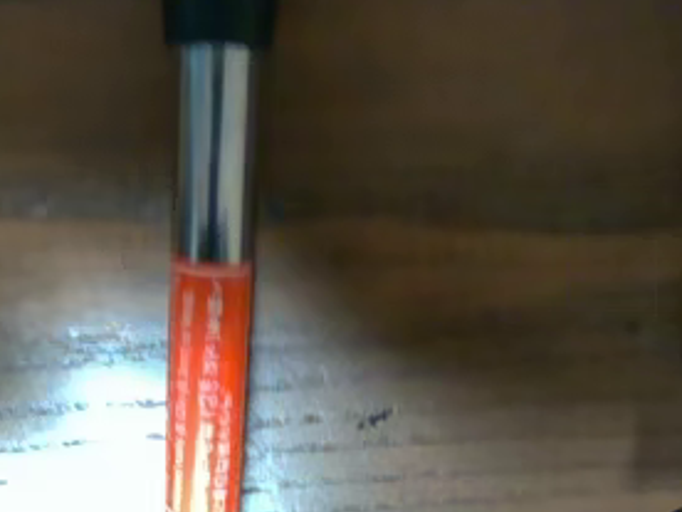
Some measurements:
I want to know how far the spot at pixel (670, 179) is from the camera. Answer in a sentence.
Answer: It's 107 mm away.
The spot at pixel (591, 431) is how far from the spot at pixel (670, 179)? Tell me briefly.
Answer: ~35 mm
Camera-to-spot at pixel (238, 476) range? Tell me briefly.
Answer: Depth: 101 mm.
